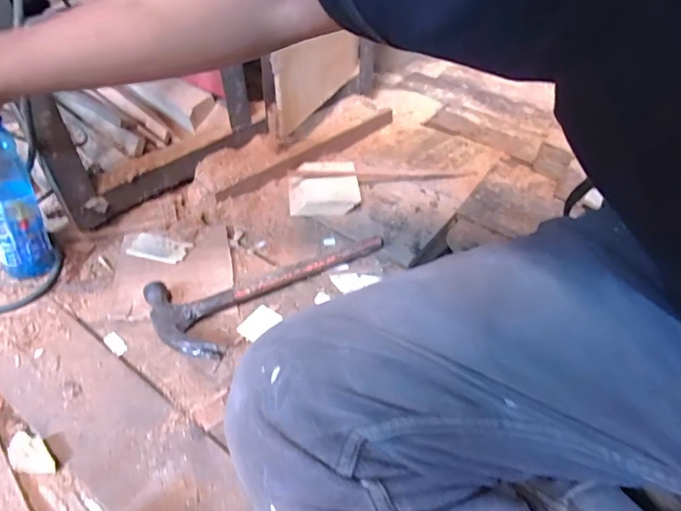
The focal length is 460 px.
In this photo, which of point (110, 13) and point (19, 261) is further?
point (19, 261)

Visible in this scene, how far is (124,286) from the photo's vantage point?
22.77 inches

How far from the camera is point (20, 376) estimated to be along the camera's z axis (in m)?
0.477

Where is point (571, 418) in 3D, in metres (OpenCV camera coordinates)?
(0.138, 0.098, 0.280)

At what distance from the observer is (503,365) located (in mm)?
289

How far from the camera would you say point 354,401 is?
0.260 m

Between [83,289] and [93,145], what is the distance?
0.837 ft

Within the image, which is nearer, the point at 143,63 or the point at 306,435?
the point at 306,435

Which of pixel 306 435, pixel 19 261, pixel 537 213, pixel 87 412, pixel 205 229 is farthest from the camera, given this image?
pixel 537 213

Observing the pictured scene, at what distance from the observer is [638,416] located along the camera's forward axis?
27.8cm

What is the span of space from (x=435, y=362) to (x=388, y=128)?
0.706 meters

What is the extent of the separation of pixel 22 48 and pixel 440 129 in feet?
2.430

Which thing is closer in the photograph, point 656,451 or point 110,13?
point 656,451

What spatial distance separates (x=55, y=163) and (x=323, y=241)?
14.09 inches

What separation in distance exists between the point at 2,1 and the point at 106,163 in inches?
9.93

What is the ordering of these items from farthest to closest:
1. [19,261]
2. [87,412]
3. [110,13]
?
1. [19,261]
2. [87,412]
3. [110,13]

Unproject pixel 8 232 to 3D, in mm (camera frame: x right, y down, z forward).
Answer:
(-393, -28, 522)

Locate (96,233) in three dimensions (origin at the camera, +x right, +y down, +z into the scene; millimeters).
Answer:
(-347, -31, 631)

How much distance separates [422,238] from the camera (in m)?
0.677

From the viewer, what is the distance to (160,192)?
0.670m

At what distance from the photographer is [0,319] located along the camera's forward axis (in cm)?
52.6

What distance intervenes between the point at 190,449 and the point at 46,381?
0.603 feet

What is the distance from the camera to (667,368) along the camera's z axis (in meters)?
0.293
